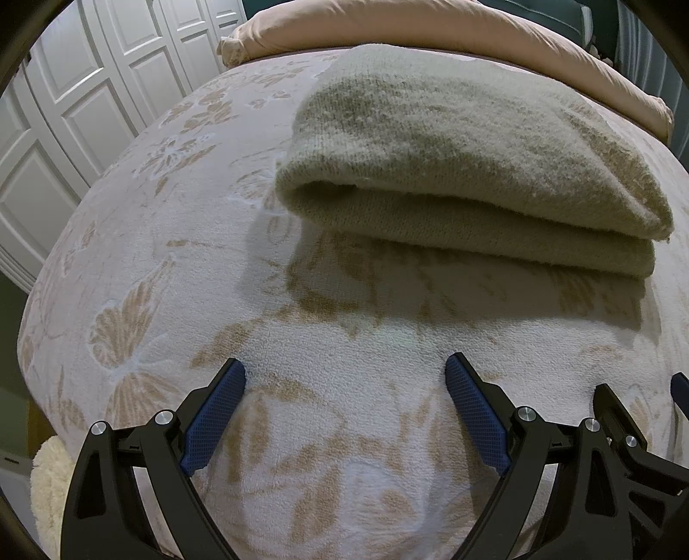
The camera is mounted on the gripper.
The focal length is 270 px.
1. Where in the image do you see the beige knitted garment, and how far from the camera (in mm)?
(465, 163), 85 millimetres
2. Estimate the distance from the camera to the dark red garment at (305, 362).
This photo doesn't show any dark red garment.
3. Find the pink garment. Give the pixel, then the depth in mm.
I don't see any pink garment in this image.
